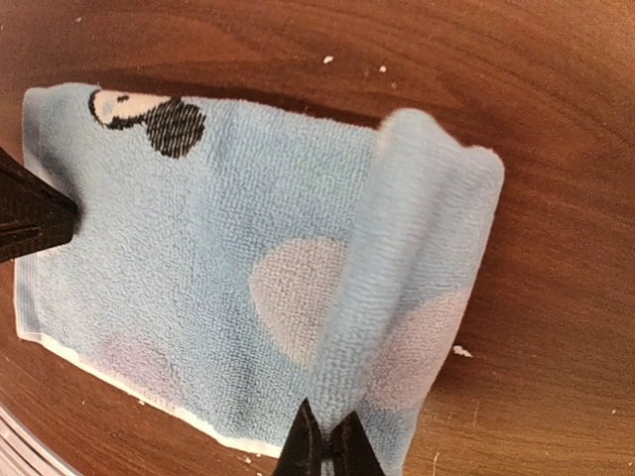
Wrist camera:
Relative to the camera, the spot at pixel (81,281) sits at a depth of 11.7 cm.
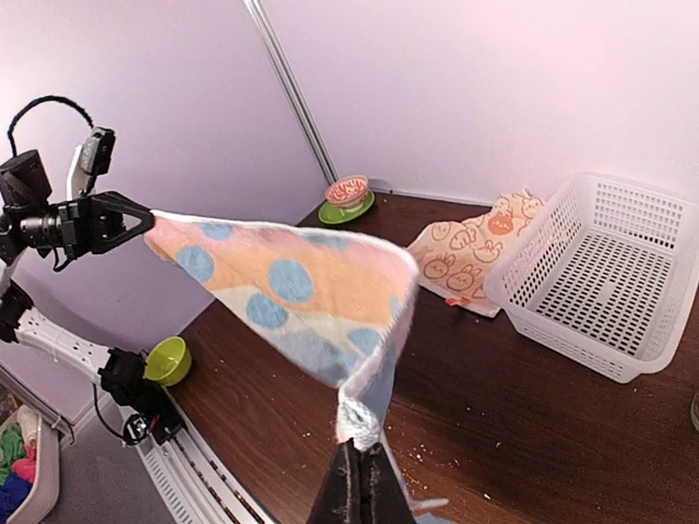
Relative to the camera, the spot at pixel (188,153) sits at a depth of 79.1 cm.
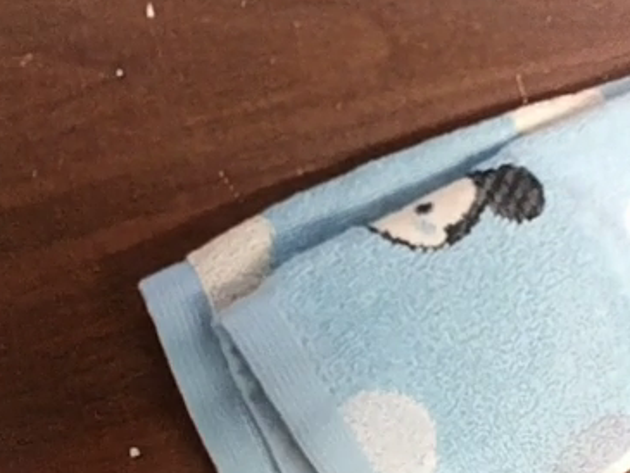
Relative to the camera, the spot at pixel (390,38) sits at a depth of 18.3 cm.
